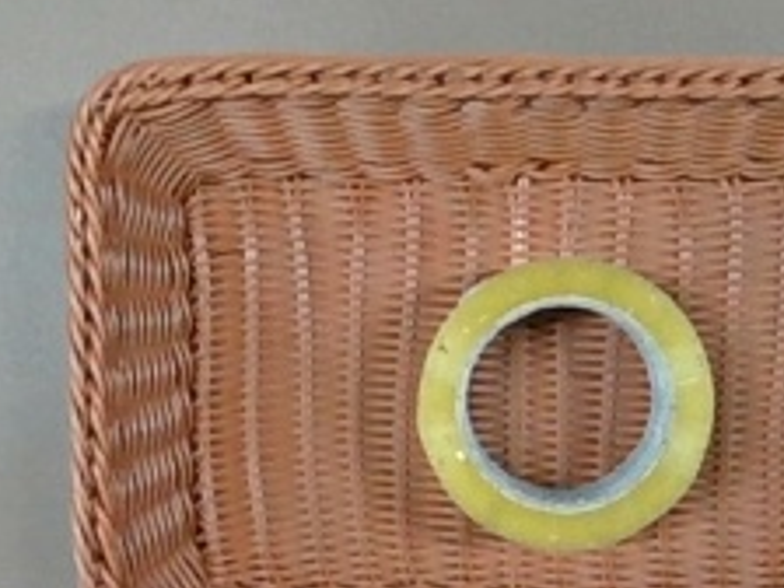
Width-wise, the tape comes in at 112 mm.
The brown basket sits 565 mm from the camera.
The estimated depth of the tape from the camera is 533 mm.
